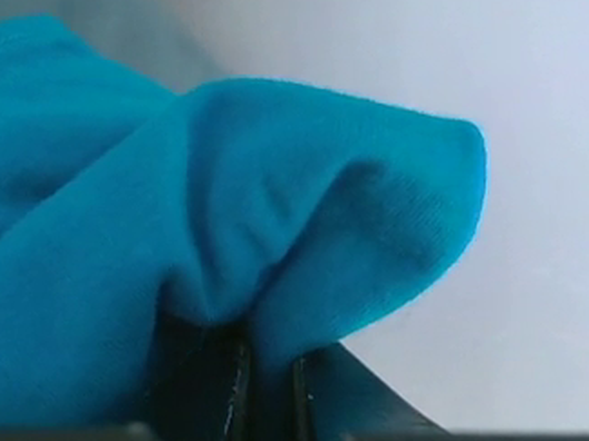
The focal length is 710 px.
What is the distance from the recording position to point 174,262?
0.352 ft

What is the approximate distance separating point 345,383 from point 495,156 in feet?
0.69

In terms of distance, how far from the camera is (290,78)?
335mm

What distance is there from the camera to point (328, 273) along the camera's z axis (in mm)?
108

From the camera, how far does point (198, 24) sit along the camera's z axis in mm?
369

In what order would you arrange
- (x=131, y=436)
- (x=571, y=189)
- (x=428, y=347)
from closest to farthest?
(x=131, y=436), (x=571, y=189), (x=428, y=347)

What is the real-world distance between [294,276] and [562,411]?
19.5 cm

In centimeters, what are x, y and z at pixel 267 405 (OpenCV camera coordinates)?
(-0.4, 2.4, 9.1)

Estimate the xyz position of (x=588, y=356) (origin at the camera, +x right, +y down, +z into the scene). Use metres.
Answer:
(0.108, 0.050, 0.261)

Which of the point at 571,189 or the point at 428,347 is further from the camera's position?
the point at 428,347

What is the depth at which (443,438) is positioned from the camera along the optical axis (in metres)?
0.03

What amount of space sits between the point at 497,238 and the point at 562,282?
0.03 metres

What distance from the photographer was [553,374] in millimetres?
267

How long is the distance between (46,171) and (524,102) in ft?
0.66

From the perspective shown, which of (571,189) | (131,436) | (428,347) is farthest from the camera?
(428,347)

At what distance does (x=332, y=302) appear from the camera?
10.6 centimetres

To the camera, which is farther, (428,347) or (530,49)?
(428,347)

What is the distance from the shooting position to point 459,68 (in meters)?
0.29

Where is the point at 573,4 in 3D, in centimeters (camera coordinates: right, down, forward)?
(10.6, -8.2, 26.5)

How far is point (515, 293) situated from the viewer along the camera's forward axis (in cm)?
27.6

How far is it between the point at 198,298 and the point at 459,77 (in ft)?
0.69
